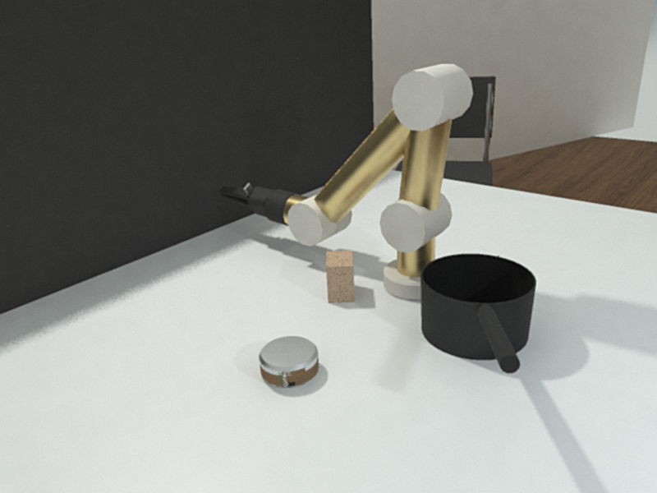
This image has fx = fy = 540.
the depth at the can @ (289, 361) (meters)? Number only. Answer: 0.745
Does the gap between the lens and the pot @ (462, 319) exceed 0.6 metres? Answer: yes
Need depth of the spot at (287, 277) from the camera. Report lengths in meters. Number only. Answer: 1.064
Which is at a greater distance from the camera, the spot at (171, 235) or the box @ (340, 276)? Answer: spot at (171, 235)
How far does the spot at (221, 109) lie from the point of view of this shot (meters)? Number only. Answer: 1.260
